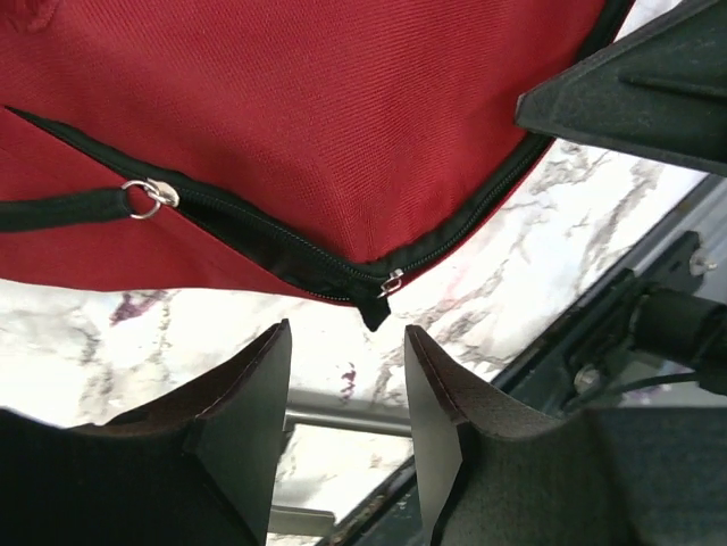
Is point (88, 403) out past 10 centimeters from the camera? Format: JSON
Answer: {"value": true}
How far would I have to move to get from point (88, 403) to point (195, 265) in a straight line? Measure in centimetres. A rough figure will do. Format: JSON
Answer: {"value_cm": 10}
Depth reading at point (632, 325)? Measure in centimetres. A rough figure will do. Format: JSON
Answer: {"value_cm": 41}
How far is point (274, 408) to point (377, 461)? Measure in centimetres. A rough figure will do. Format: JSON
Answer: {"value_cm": 22}
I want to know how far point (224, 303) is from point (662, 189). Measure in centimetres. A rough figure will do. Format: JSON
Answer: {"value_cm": 40}
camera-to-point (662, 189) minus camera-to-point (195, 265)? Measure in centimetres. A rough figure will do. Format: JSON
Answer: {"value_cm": 23}
